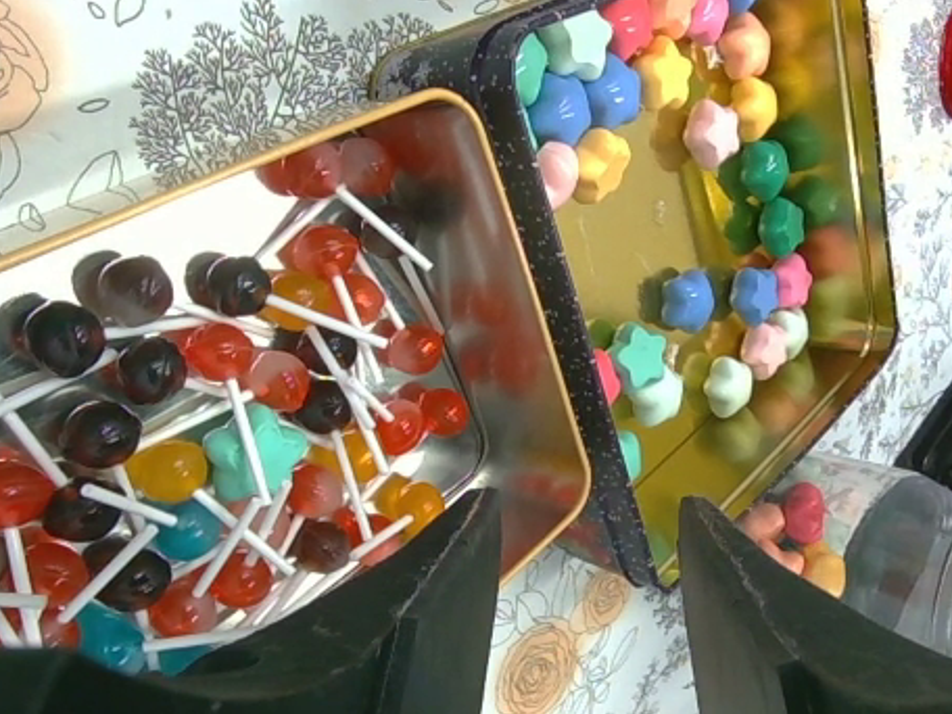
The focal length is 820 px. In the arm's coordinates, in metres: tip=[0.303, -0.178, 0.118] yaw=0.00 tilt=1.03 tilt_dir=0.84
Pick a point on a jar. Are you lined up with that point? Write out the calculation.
Jar: at (900, 535)
Spot straight below the gripper: (334, 439)
Gap right in the picture ≈ 0.160 m
Gap up in the picture ≈ -0.046 m
Picture right, in the arm's axes = (cos(yaw), sin(yaw)) = (cos(0.00), sin(0.00)) = (1.000, 0.000)
Picture up, in the arm's axes = (-sin(yaw), cos(yaw)) = (0.000, 1.000)
Move = gap right * picture right + gap up * picture up = 0.160 * (1.000, 0.000) + (-0.046) * (0.000, 1.000) = (0.160, -0.046) m
Target = tip + move = (0.303, -0.178) + (0.160, -0.046) = (0.463, -0.224) m
Distance to move = sqrt(0.160^2 + (-0.046)^2) = 0.166 m
Lined up (within 0.02 m)? 0.166 >= 0.02, so no
